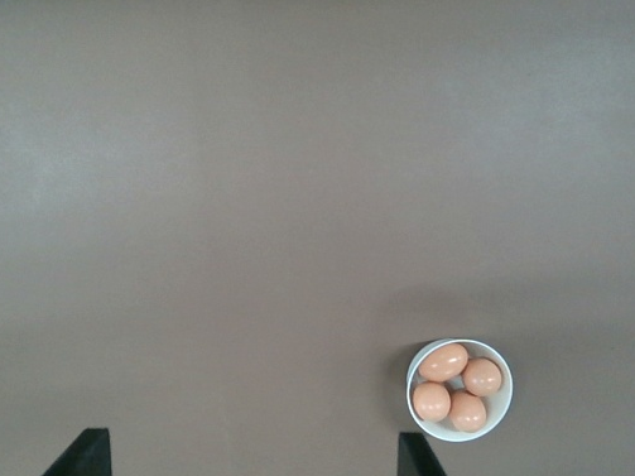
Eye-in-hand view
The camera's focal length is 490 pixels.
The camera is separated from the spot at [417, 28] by 55 centimeters.
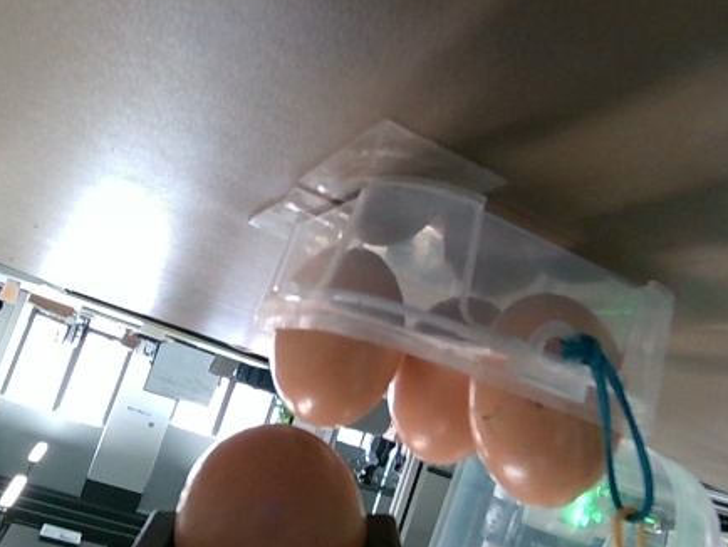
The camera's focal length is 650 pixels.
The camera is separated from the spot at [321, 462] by 14 centimeters.
